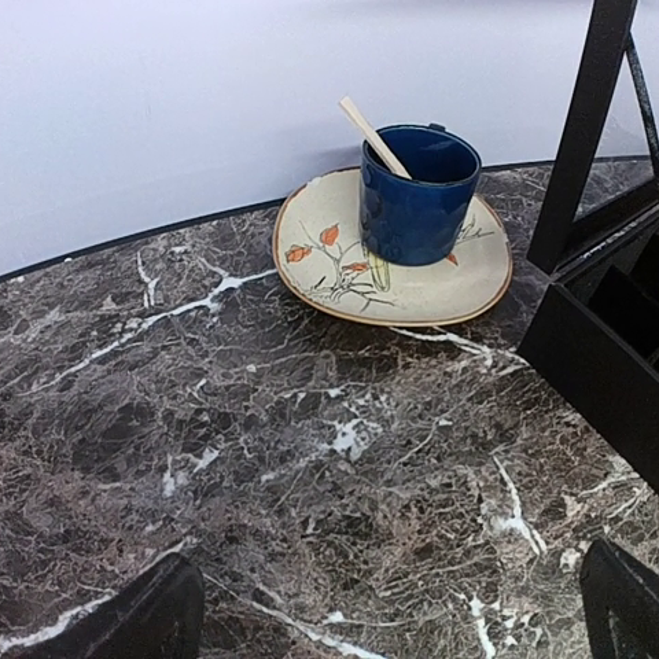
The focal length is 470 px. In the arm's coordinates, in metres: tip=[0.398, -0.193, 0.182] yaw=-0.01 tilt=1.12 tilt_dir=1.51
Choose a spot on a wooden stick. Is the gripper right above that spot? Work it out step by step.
Wooden stick: at (346, 103)
Spot straight below the gripper: (359, 629)
Offset right in the image ~ -0.023 m
Offset up in the image ~ 0.315 m
Image right, in the arm's axes = (cos(yaw), sin(yaw)) = (cos(-0.01), sin(-0.01)) = (1.000, -0.010)
Image up, in the arm's axes = (-sin(yaw), cos(yaw)) = (0.010, 1.000)
Move = offset right * image right + offset up * image up = -0.023 * (1.000, -0.010) + 0.315 * (0.010, 1.000) = (-0.020, 0.315) m
New position = tip + move = (0.398, -0.193) + (-0.020, 0.315) = (0.378, 0.122) m
Length of the move = sqrt((-0.020)**2 + 0.315**2) = 0.316 m
Lined up (within 0.02 m)? 0.316 >= 0.02, so no
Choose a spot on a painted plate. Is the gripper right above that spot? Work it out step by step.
Painted plate: at (326, 264)
Spot straight below the gripper: (359, 629)
Offset right in the image ~ -0.032 m
Offset up in the image ~ 0.262 m
Image right, in the arm's axes = (cos(yaw), sin(yaw)) = (cos(-0.01), sin(-0.01)) = (1.000, -0.010)
Image up, in the arm's axes = (-sin(yaw), cos(yaw)) = (0.010, 1.000)
Move = offset right * image right + offset up * image up = -0.032 * (1.000, -0.010) + 0.262 * (0.010, 1.000) = (-0.029, 0.262) m
New position = tip + move = (0.398, -0.193) + (-0.029, 0.262) = (0.369, 0.069) m
Length of the move = sqrt((-0.029)**2 + 0.262**2) = 0.264 m
Lined up (within 0.02 m)? 0.264 >= 0.02, so no
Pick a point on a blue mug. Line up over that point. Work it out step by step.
Blue mug: at (411, 218)
Spot straight below the gripper: (359, 629)
Offset right in the image ~ 0.029 m
Offset up in the image ~ 0.257 m
Image right, in the arm's axes = (cos(yaw), sin(yaw)) = (cos(-0.01), sin(-0.01)) = (1.000, -0.010)
Image up, in the arm's axes = (-sin(yaw), cos(yaw)) = (0.010, 1.000)
Move = offset right * image right + offset up * image up = 0.029 * (1.000, -0.010) + 0.257 * (0.010, 1.000) = (0.032, 0.257) m
New position = tip + move = (0.398, -0.193) + (0.032, 0.257) = (0.430, 0.064) m
Length of the move = sqrt(0.032**2 + 0.257**2) = 0.259 m
Lined up before the move (within 0.02 m)? 0.259 >= 0.02, so no
